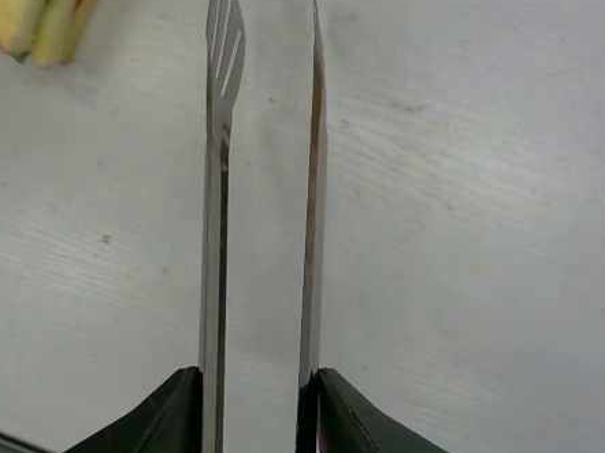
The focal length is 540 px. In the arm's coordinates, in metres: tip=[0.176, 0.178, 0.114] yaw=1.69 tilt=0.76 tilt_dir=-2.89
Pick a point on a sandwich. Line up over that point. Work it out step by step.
Sandwich: pixel (33, 4)
Where the gripper would land: (287, 304)
Gap right in the image ~ -0.095 m
Gap up in the image ~ 0.121 m
Image right, in the arm's axes = (cos(yaw), sin(yaw)) = (cos(1.69), sin(1.69)) = (-0.119, 0.993)
Image up, in the arm's axes = (-sin(yaw), cos(yaw)) = (-0.993, -0.119)
Move = gap right * image right + gap up * image up = -0.095 * (-0.119, 0.993) + 0.121 * (-0.993, -0.119) = (-0.109, -0.109) m
Target = tip + move = (0.176, 0.178) + (-0.109, -0.109) = (0.067, 0.069) m
Distance to move = sqrt((-0.109)**2 + (-0.109)**2) = 0.154 m
Already lined up (within 0.02 m)? 0.154 >= 0.02, so no
